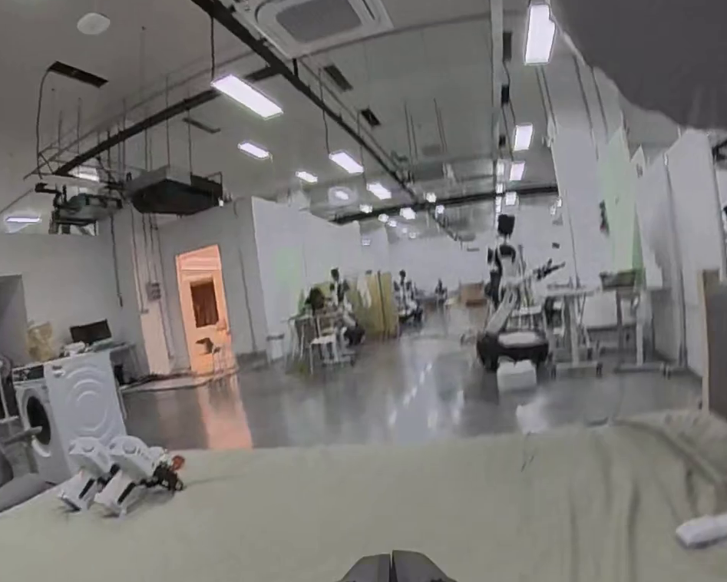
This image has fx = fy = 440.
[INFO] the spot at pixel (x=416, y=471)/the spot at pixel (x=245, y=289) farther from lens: spot at pixel (x=245, y=289)
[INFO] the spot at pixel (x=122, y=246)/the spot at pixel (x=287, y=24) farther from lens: spot at pixel (x=122, y=246)
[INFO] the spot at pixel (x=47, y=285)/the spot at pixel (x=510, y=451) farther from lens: spot at pixel (x=47, y=285)
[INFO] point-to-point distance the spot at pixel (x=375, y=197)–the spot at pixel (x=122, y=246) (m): 4.8
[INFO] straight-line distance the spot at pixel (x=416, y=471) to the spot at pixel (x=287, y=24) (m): 3.6
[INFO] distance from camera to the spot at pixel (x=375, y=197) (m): 8.1
